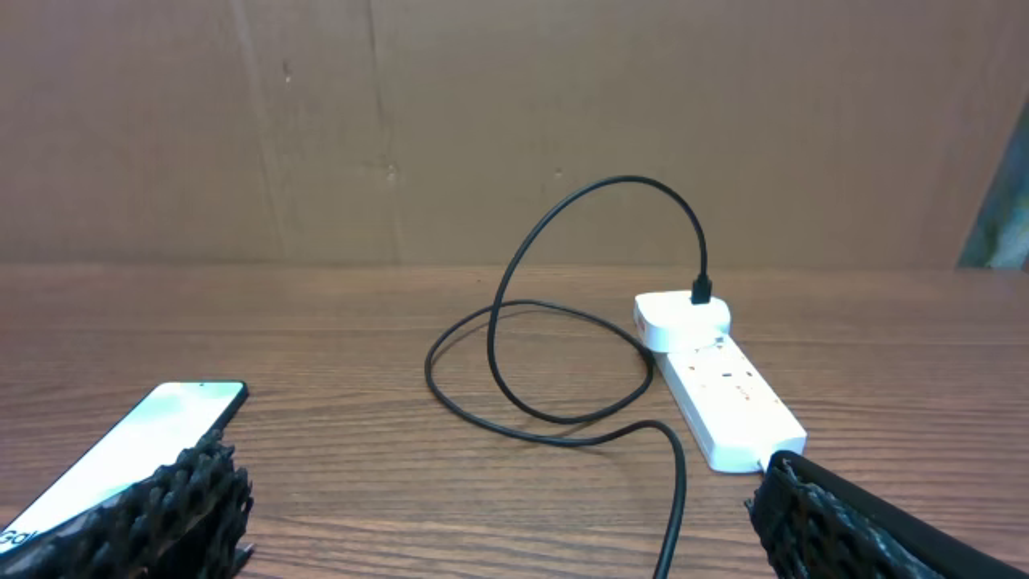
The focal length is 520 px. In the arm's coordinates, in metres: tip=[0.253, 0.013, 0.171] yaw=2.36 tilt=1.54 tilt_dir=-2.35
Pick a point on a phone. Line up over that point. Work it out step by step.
Phone: pixel (184, 409)
Spot straight below the gripper: below the image
Gap right in the image ≈ -0.247 m
Gap up in the image ≈ 0.235 m
Image right, in the arm's axes = (cos(yaw), sin(yaw)) = (cos(2.36), sin(2.36)) = (-0.710, 0.704)
Image up, in the arm's axes = (-sin(yaw), cos(yaw)) = (-0.704, -0.710)
Move = gap right * image right + gap up * image up = -0.247 * (-0.710, 0.704) + 0.235 * (-0.704, -0.710) = (0.010, -0.341) m
New position = tip + move = (0.253, 0.013) + (0.010, -0.341) = (0.263, -0.328) m
Length of the move = sqrt(0.010^2 + (-0.341)^2) = 0.341 m
Lined up already (within 0.02 m)? 0.341 >= 0.02, so no
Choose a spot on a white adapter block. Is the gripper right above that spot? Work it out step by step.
White adapter block: pixel (680, 324)
Spot straight below the gripper: below the image
Gap right in the image ≈ 0.126 m
Gap up in the image ≈ 0.275 m
Image right, in the arm's axes = (cos(yaw), sin(yaw)) = (cos(2.36), sin(2.36)) = (-0.710, 0.704)
Image up, in the arm's axes = (-sin(yaw), cos(yaw)) = (-0.704, -0.710)
Move = gap right * image right + gap up * image up = 0.126 * (-0.710, 0.704) + 0.275 * (-0.704, -0.710) = (-0.283, -0.107) m
New position = tip + move = (0.253, 0.013) + (-0.283, -0.107) = (-0.030, -0.094) m
Length of the move = sqrt((-0.283)^2 + (-0.107)^2) = 0.303 m
Lined up (within 0.02 m)? 0.303 >= 0.02, so no
